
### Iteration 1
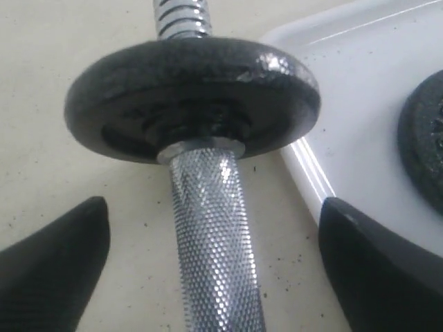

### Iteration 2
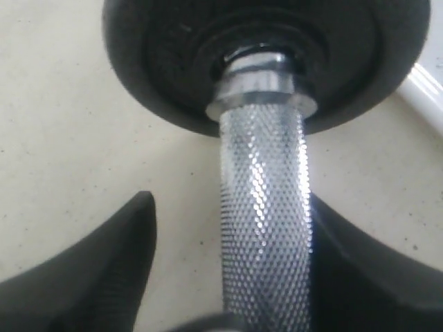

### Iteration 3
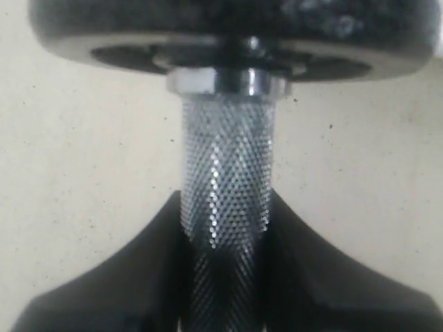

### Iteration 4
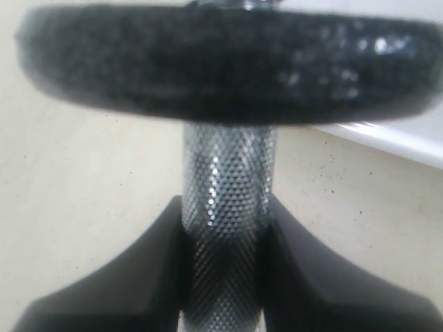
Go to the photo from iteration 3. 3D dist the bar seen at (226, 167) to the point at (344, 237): 9.6 centimeters
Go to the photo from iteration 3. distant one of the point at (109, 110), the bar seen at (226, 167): the point at (109, 110)
